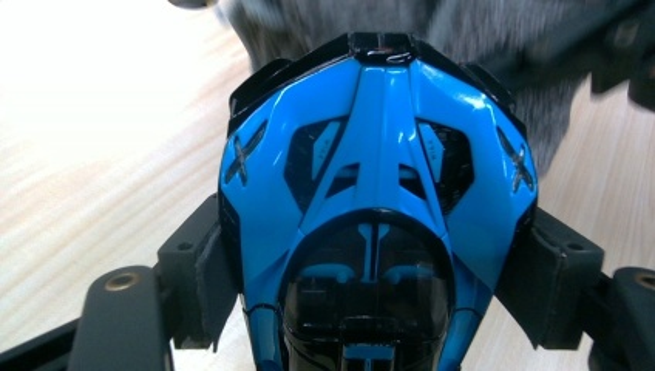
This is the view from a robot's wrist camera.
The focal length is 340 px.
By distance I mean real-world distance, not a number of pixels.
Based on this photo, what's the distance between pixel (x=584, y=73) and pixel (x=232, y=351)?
0.19 m.
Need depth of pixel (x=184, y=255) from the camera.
0.07 m.
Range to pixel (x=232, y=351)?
0.17 m.
